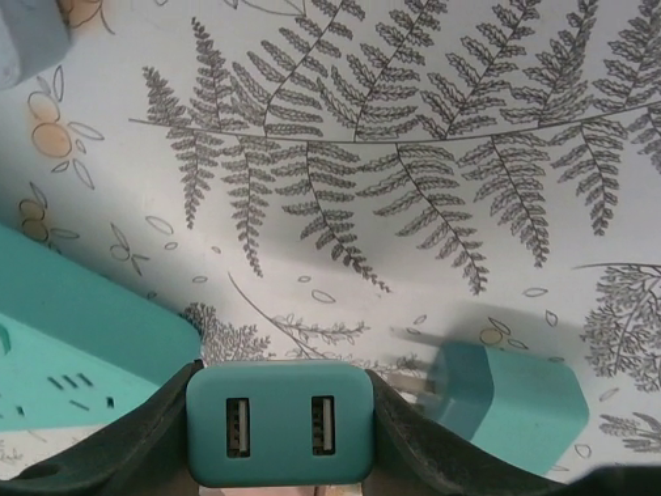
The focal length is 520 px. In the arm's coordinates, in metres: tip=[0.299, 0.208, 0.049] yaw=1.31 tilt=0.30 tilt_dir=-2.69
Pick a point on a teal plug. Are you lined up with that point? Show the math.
Teal plug: pixel (517, 405)
Spot straight below the gripper: (307, 300)
Gap right in the image ≈ 0.070 m
Gap up in the image ≈ -0.012 m
Image right, in the arm's axes = (cos(yaw), sin(yaw)) = (cos(1.31), sin(1.31)) = (0.258, 0.966)
Image up, in the arm's axes = (-sin(yaw), cos(yaw)) = (-0.966, 0.258)
Move = gap right × image right + gap up × image up = 0.070 × (0.258, 0.966) + (-0.012) × (-0.966, 0.258) = (0.030, 0.065) m
New position = tip + move = (0.299, 0.208) + (0.030, 0.065) = (0.329, 0.273) m
Distance to move = √(0.030² + 0.065²) = 0.072 m
Lined up (within 0.02 m)? 0.072 ≥ 0.02, so no
